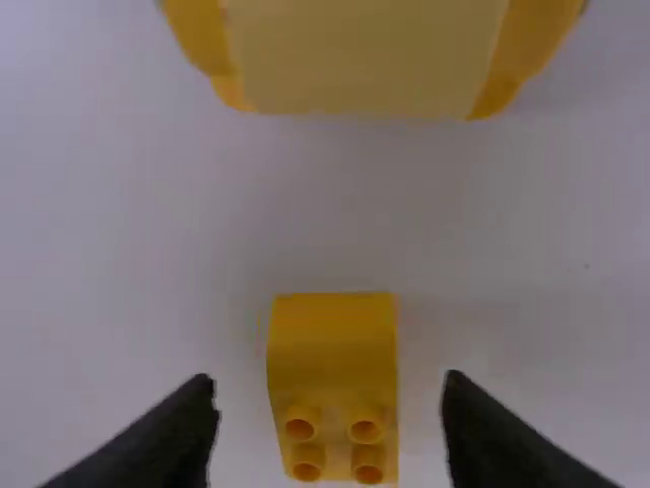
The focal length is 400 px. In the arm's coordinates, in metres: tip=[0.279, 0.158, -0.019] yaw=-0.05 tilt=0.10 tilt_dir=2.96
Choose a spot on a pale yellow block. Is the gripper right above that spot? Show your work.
Pale yellow block: pixel (411, 58)
Where the gripper would land: (329, 394)
Gap right in the image ≈ 0.012 m
Gap up in the image ≈ 0.072 m
Image right, in the arm's axes = (cos(yaw), sin(yaw)) = (cos(-0.05), sin(-0.05)) = (0.999, -0.050)
Image up, in the arm's axes = (-sin(yaw), cos(yaw)) = (0.050, 0.999)
Move = gap right * image right + gap up * image up = 0.012 * (0.999, -0.050) + 0.072 * (0.050, 0.999) = (0.016, 0.071) m
New position = tip + move = (0.279, 0.158) + (0.016, 0.071) = (0.295, 0.229) m
Distance to move = sqrt(0.016^2 + 0.071^2) = 0.073 m
Lined up (within 0.02 m)? 0.073 >= 0.02, so no
